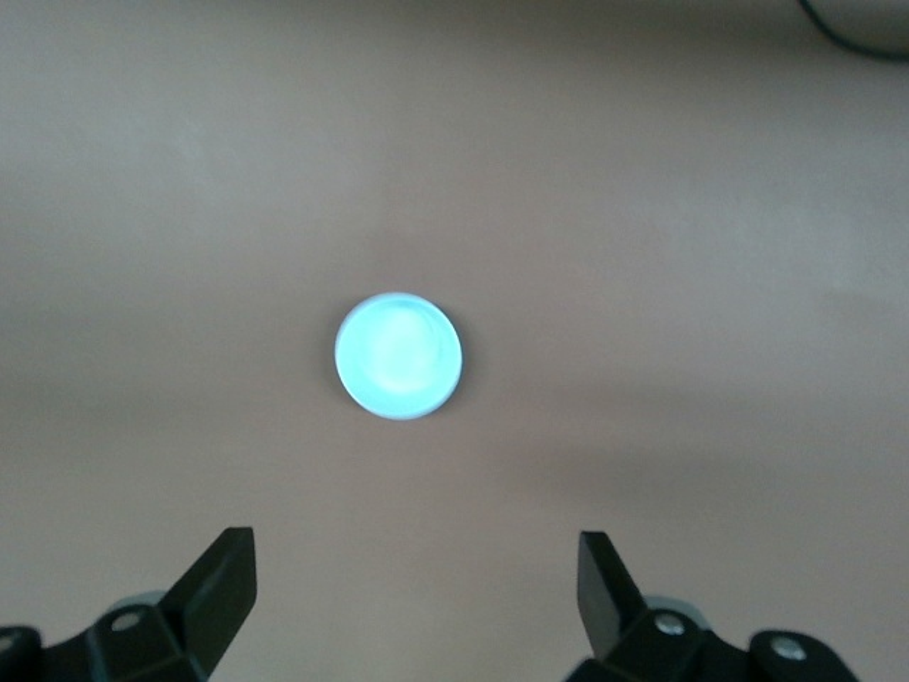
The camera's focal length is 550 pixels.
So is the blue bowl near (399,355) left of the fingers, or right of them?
left

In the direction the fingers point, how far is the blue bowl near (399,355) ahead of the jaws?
39.9 cm

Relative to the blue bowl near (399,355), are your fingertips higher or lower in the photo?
lower

